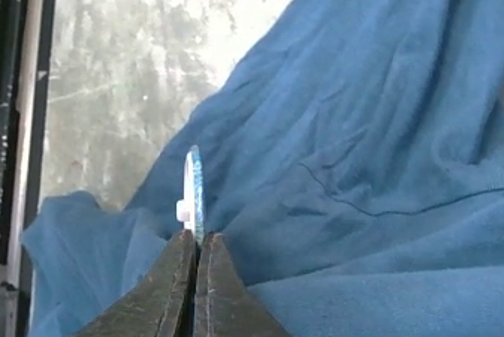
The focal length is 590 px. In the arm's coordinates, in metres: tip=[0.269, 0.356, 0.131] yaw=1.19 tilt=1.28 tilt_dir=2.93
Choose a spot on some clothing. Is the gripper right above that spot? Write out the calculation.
Clothing: pixel (385, 208)
Spot straight below the gripper: (345, 306)
Error right in the picture ≈ 0.023 m
Error up in the picture ≈ 0.034 m
Picture right, in the arm's axes = (cos(yaw), sin(yaw)) = (cos(1.19), sin(1.19)) = (0.372, 0.928)
Picture up, in the arm's axes = (-sin(yaw), cos(yaw)) = (-0.928, 0.372)
Move = error right * picture right + error up * picture up = 0.023 * (0.372, 0.928) + 0.034 * (-0.928, 0.372) = (-0.023, 0.034) m
Goal = tip + move = (0.269, 0.356) + (-0.023, 0.034) = (0.246, 0.390) m
Length of the move = sqrt((-0.023)^2 + 0.034^2) = 0.041 m
Lined up (within 0.02 m)? 0.041 >= 0.02, so no
